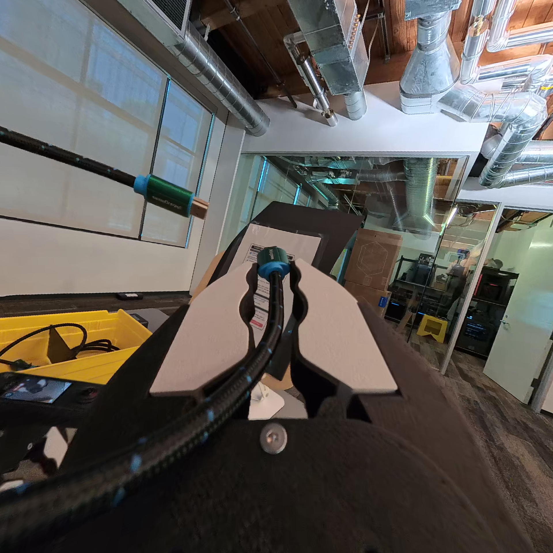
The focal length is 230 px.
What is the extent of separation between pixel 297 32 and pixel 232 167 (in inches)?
69.33

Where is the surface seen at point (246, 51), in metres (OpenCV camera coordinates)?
(-0.385, -2.878, 2.967)

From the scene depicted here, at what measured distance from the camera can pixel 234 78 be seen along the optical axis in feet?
8.761

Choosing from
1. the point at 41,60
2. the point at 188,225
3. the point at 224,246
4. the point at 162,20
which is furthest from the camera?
the point at 224,246

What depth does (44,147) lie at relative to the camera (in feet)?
0.459

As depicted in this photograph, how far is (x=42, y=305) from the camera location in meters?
2.242

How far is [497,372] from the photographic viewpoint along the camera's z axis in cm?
349.7

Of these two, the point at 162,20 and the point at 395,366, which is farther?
the point at 162,20

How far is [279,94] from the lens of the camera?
3.264 meters

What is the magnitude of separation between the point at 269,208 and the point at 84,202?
9.132 ft

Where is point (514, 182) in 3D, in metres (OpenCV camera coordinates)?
(2.655, -1.053, 2.590)

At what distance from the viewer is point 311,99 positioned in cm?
299.9

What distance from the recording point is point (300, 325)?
84 millimetres

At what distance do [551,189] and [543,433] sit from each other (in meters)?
2.709

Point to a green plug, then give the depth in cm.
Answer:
[271,256], 13.9 cm

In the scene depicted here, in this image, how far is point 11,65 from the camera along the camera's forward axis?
6.154 ft

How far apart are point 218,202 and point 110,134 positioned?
4.813 ft

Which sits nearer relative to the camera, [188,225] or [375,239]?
[375,239]
